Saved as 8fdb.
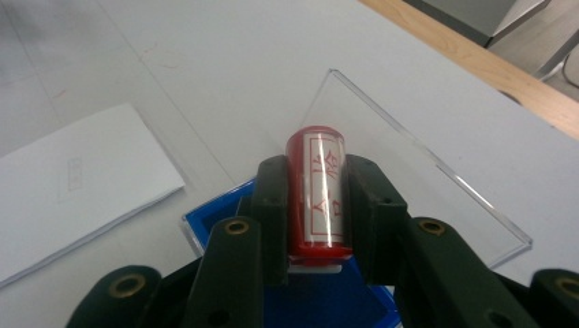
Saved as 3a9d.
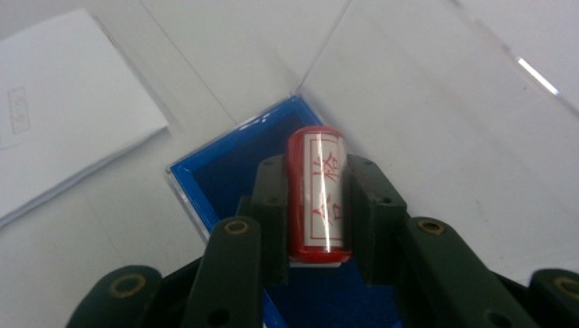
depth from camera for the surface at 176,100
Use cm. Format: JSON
{"answer_cm": 18.5}
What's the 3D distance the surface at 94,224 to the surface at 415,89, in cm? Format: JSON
{"answer_cm": 21.1}
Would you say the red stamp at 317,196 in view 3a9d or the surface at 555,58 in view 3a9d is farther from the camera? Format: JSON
{"answer": "surface at 555,58 in view 3a9d"}
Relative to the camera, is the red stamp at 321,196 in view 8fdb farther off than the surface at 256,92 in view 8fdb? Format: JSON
{"answer": false}
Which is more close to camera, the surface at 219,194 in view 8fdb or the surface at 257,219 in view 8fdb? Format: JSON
{"answer": "surface at 257,219 in view 8fdb"}
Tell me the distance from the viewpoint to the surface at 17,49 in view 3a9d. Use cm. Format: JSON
{"answer_cm": 17.9}
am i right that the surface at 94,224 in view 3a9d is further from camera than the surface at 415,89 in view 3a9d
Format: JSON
{"answer": false}
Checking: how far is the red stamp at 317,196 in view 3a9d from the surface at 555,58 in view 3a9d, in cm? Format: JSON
{"answer_cm": 24.8}
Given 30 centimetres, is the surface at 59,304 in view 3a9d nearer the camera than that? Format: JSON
{"answer": true}
